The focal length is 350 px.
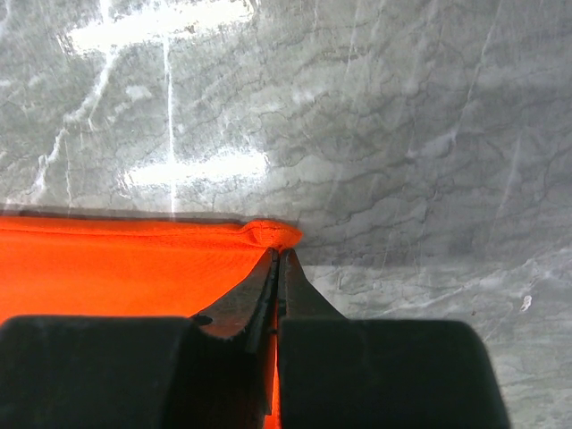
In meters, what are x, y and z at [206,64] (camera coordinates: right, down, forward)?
(-0.029, -0.049, 0.116)

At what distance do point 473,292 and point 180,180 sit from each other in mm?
130

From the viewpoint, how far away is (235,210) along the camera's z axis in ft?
0.469

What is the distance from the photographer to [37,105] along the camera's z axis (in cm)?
13.1

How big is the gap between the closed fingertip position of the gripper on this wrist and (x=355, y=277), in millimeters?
34

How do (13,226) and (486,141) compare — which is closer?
(486,141)

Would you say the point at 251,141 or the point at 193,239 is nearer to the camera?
the point at 251,141

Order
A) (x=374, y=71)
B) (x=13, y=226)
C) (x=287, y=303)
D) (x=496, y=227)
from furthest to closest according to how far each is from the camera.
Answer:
(x=13, y=226)
(x=496, y=227)
(x=374, y=71)
(x=287, y=303)

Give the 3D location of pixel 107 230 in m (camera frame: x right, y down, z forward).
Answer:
(-0.081, 0.008, 0.153)

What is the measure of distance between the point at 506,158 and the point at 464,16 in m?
0.048

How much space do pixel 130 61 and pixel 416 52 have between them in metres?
0.094

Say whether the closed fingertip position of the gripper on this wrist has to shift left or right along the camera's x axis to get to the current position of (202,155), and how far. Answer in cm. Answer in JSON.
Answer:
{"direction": "left", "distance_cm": 2.9}

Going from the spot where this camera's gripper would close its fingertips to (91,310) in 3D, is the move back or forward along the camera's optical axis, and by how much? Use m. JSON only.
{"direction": "forward", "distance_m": 0.033}

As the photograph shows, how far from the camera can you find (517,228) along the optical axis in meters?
0.131

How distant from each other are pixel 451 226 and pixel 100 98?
0.139 metres

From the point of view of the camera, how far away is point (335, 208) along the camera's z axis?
0.449 feet

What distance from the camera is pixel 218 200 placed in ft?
0.465

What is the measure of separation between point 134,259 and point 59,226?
35 millimetres

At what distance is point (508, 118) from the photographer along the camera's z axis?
112mm

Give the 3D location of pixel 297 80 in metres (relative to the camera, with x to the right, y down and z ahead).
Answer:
(0.001, -0.043, 0.115)

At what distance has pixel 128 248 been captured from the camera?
0.158 meters

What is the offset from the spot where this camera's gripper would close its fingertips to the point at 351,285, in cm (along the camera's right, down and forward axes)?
(3.1, 1.4, 0.6)

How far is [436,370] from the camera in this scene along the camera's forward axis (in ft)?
0.101

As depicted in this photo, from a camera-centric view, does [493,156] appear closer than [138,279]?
Yes

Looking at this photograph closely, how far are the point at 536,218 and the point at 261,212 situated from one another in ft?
0.340

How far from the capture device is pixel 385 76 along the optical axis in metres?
0.111

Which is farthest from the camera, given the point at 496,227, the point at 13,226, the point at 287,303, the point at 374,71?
the point at 13,226
